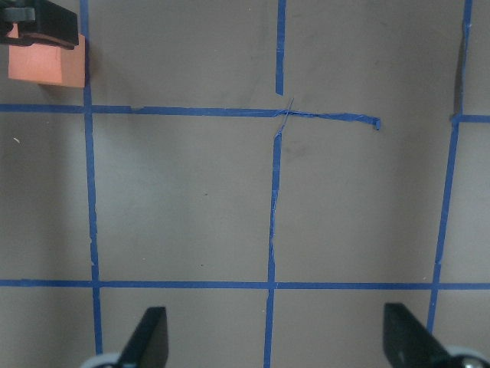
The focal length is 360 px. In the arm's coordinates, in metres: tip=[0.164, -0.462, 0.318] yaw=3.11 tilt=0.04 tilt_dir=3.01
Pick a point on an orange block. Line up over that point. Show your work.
Orange block: pixel (41, 64)
Going straight down, the gripper lands at: (248, 203)
Error right in the picture ~ -0.221 m
Error up in the picture ~ 0.168 m
Picture right, in the arm's axes = (cos(yaw), sin(yaw)) = (cos(3.11), sin(3.11)) = (-1.000, 0.032)
Picture up, in the arm's axes = (-sin(yaw), cos(yaw)) = (-0.032, -1.000)
Move = error right * picture right + error up * picture up = -0.221 * (-1.000, 0.032) + 0.168 * (-0.032, -1.000) = (0.216, -0.175) m
New position = tip + move = (0.164, -0.462) + (0.216, -0.175) = (0.380, -0.637) m
Distance to move = sqrt(0.216**2 + (-0.175)**2) = 0.278 m
Lined up before moving (within 0.02 m)? 0.278 >= 0.02, so no
